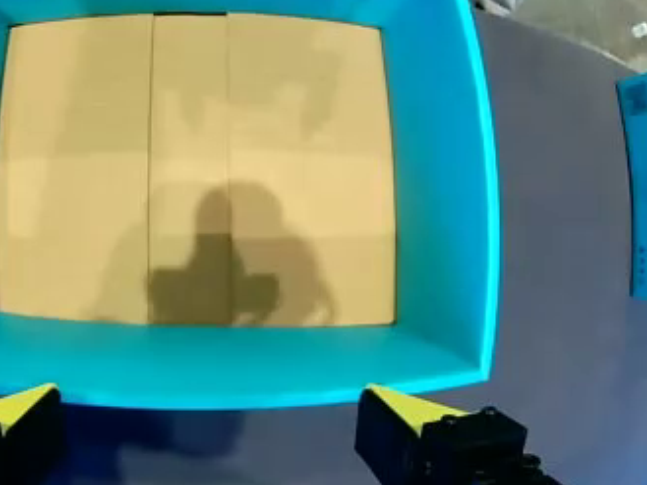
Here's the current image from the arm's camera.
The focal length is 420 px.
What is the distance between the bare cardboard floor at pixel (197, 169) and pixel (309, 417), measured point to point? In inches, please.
9.4 in

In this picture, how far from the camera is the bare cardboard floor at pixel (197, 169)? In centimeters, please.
32.1 cm

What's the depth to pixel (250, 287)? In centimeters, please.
33.4 cm

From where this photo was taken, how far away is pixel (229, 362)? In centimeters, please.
25.1 cm

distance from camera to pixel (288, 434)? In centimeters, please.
35.2 cm

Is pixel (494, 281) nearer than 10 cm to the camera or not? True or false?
false

